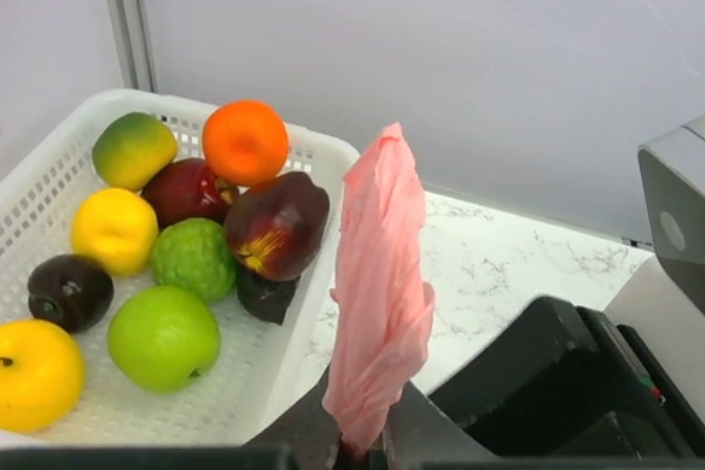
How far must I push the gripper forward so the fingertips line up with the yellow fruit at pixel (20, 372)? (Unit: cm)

about 11 centimeters

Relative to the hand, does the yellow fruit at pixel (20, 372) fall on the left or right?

left

